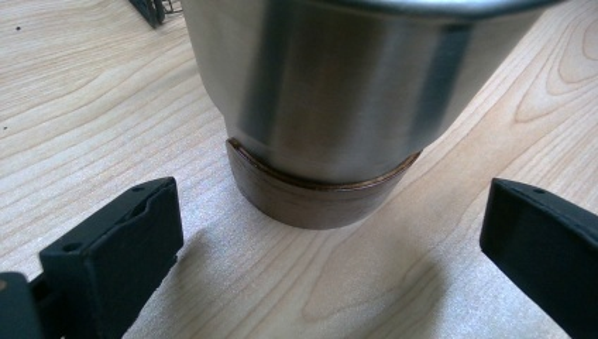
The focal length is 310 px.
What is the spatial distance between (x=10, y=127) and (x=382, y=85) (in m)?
0.140

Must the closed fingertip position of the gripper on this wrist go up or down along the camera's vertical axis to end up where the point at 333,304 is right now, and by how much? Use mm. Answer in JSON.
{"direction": "down", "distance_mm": 34}

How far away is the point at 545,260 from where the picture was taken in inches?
2.66

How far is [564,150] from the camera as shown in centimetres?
13.4

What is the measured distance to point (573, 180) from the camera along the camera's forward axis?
127mm

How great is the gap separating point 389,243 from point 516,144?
79mm

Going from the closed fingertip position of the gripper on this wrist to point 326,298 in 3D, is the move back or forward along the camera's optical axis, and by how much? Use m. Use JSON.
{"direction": "back", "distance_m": 0.018}

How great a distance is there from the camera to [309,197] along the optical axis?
85 millimetres

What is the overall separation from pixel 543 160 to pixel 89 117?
7.46 inches

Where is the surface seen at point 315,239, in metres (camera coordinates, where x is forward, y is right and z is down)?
(0.105, 0.005, 0.024)

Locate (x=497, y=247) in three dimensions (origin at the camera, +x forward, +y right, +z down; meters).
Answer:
(0.082, 0.053, 0.021)

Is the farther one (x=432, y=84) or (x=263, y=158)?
(x=263, y=158)

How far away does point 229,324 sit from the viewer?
0.295 feet

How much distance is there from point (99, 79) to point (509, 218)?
158mm

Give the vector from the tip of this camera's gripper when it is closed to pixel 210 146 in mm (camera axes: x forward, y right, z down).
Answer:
(6, -44, -17)

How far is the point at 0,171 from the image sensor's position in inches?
4.20

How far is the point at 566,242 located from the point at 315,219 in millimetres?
62

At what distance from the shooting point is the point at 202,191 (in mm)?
110

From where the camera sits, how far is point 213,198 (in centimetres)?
10.9

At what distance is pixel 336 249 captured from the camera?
0.341 ft

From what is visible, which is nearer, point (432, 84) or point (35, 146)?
point (432, 84)

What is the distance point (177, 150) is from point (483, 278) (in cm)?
11.9

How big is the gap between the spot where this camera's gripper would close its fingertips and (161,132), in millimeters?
68

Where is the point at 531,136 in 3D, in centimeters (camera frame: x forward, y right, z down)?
(13.7, 10.4, -1.5)

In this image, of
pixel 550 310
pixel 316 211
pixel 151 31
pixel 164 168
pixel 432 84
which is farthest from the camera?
pixel 151 31

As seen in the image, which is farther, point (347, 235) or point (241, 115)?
point (347, 235)

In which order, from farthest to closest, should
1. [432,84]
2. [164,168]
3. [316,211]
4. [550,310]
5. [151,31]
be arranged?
[151,31]
[164,168]
[316,211]
[550,310]
[432,84]
